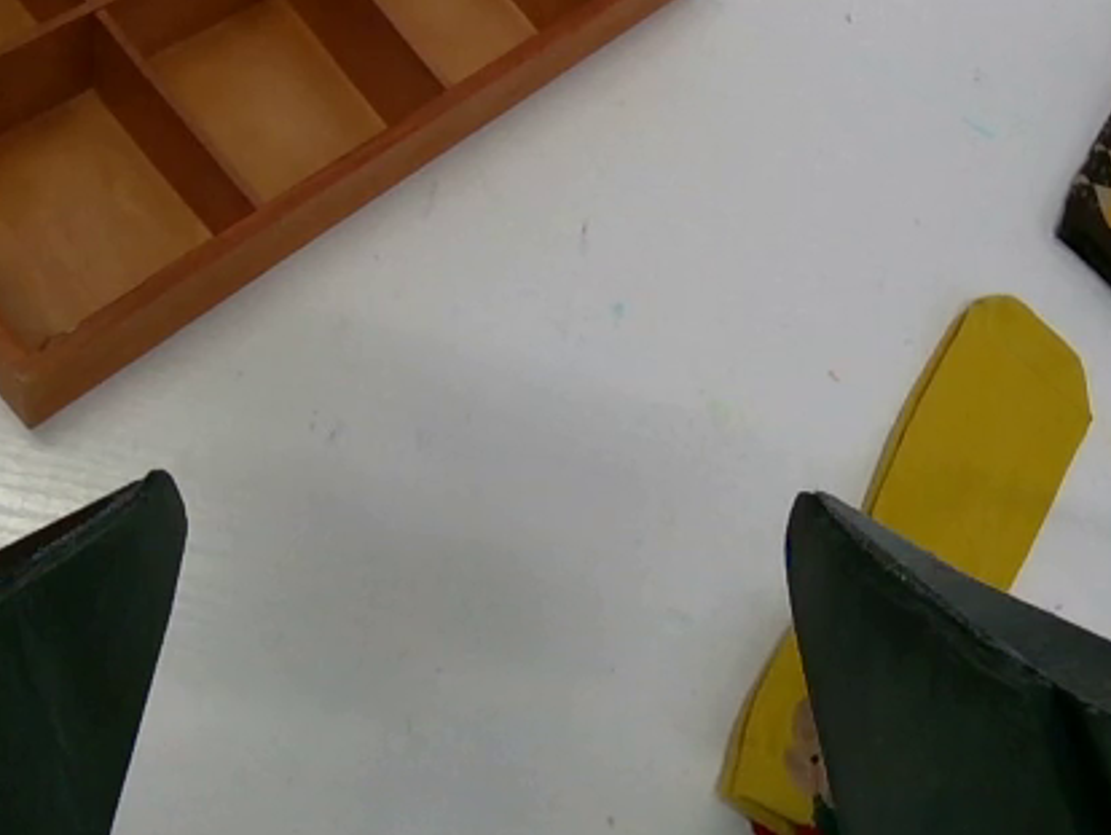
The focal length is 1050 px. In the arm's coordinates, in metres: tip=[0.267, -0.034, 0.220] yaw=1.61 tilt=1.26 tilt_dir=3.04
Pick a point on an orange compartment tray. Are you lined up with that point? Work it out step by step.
Orange compartment tray: pixel (398, 167)
Going straight down, the gripper lands at: (249, 647)
Error right in the image ≈ 0.035 m
Error up in the image ≈ 0.171 m
Image right, in the arm's axes = (cos(yaw), sin(yaw)) = (cos(1.61), sin(1.61)) = (-0.039, 0.999)
Image up, in the arm's axes = (-sin(yaw), cos(yaw)) = (-0.999, -0.039)
Move = error right × image right + error up × image up = 0.035 × (-0.039, 0.999) + 0.171 × (-0.999, -0.039) = (-0.172, 0.028) m
New position = tip + move = (0.267, -0.034) + (-0.172, 0.028) = (0.095, -0.006) m
Length of the move = √((-0.172)² + 0.028²) = 0.174 m
Lined up (within 0.02 m)? 0.174 ≥ 0.02, so no
